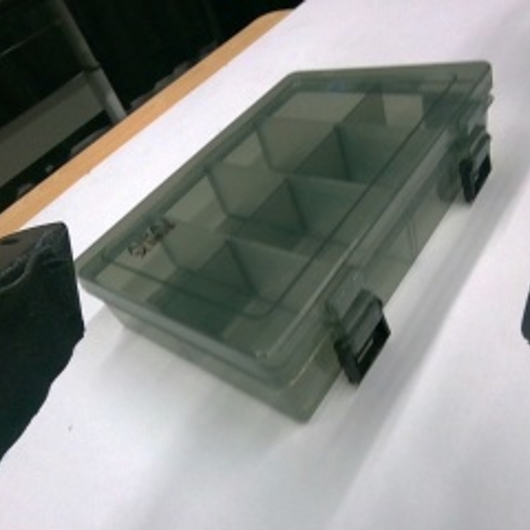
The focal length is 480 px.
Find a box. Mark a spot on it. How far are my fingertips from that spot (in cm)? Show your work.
Where the fingertips would meet: at (288, 244), depth: about 10.8 cm
Box: at (297, 221), depth: about 25.8 cm
Forward = object depth - fingertip depth = 25.8 - 10.8 = 15.0 cm
Right of the fingertips: about 1.1 cm
Down from the fingertips: about -1.9 cm
Straight-line distance = sqrt(forward^2 + right^2 + down^2) = sqrt(15.0^2 + 1.1^2 + (-1.9)^2) = 15.2 cm
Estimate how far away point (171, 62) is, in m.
2.071
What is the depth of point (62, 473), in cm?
20.6
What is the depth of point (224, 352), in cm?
17.1
